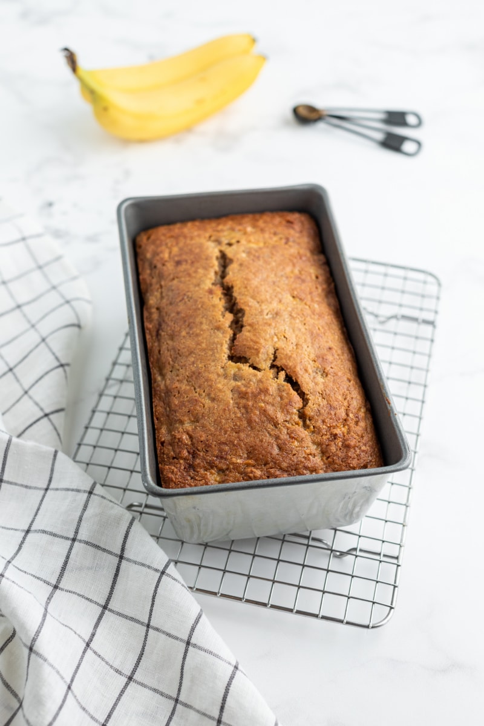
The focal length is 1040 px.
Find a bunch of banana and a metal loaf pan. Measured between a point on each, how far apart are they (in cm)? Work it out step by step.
Bunch of banana: pixel (169, 88), depth ≈ 95.4 cm
Metal loaf pan: pixel (280, 492), depth ≈ 60.3 cm
Gap across the image ≈ 33.8 cm
Depth gap = 95.4 - 60.3 = 35.1 cm
Total distance = √(gap across the image² + depth gap²) = √(33.8² + 35.1²) = 48.7 cm
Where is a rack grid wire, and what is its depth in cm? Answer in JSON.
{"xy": [295, 558], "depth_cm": 66.6}
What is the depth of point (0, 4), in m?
1.099
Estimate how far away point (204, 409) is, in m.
0.651
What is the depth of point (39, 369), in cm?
75.0
